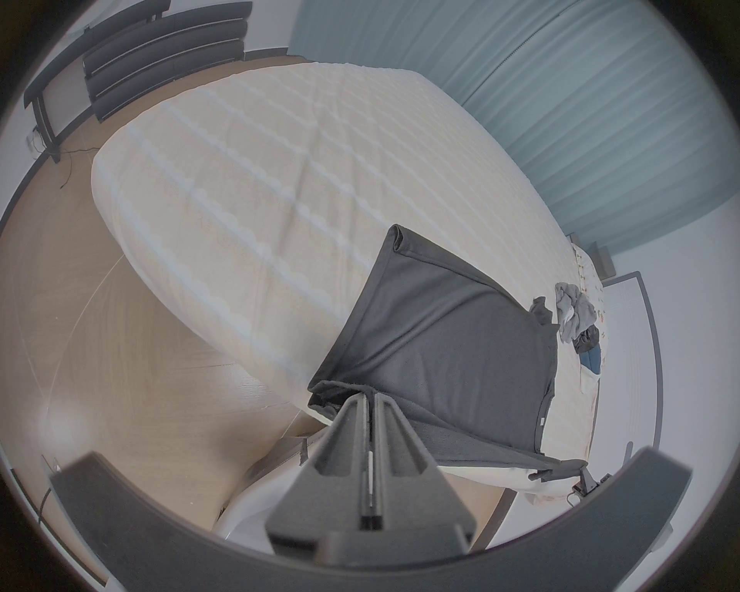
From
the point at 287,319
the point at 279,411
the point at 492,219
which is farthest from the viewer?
the point at 279,411

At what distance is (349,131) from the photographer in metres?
0.314

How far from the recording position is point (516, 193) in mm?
636

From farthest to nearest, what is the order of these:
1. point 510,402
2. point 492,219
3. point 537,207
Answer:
point 537,207
point 492,219
point 510,402

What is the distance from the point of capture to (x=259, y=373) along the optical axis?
0.192 m

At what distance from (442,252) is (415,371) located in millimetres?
187

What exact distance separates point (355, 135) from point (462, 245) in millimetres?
297

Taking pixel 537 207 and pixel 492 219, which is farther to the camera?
pixel 537 207

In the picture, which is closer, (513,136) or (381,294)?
(381,294)

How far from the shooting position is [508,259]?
431mm

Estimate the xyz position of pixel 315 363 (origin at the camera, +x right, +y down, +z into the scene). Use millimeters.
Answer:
(-56, 71, 201)

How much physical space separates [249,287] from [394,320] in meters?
0.168

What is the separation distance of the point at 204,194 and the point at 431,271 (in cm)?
32.1

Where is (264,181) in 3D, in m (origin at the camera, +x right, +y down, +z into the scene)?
(-0.136, -0.149, 0.220)

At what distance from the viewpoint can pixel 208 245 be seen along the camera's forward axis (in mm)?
177

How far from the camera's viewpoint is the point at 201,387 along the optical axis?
1.429ft

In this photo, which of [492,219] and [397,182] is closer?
[397,182]

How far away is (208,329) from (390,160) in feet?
1.294

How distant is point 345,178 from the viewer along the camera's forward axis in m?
0.277

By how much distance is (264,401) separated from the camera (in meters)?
0.506

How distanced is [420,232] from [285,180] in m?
0.219

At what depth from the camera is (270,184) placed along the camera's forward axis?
0.730 ft

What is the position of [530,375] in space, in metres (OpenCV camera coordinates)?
(0.366, 0.180, 0.357)
